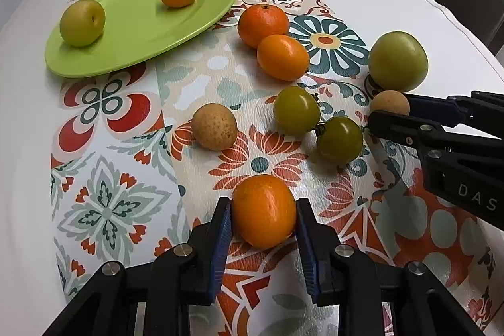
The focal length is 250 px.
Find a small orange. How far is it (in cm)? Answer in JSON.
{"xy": [262, 205], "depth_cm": 10.4}
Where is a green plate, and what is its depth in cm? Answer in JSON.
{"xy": [140, 27], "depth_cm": 20.0}
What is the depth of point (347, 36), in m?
0.215
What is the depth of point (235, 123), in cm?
13.8
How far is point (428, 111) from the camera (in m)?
0.145
